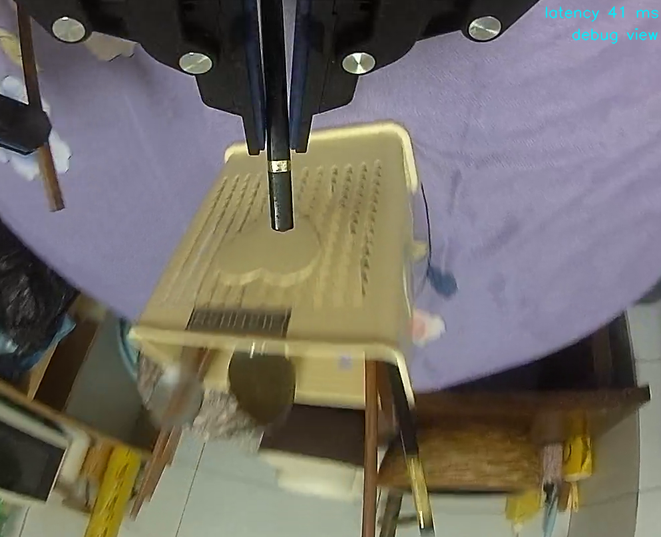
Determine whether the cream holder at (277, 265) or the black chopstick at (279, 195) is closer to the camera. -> The black chopstick.
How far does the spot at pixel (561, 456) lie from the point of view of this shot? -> 86.5 centimeters.
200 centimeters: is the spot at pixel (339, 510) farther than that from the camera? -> Nope.
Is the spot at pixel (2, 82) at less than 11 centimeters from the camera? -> Nope.
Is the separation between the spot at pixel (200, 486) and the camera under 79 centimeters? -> Nope.
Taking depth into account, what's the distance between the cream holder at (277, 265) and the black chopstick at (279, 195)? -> 8.0 centimeters.
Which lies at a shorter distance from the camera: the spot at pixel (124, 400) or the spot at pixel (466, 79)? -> The spot at pixel (466, 79).
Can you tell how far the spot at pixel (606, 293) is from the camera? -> 34.3 centimeters.
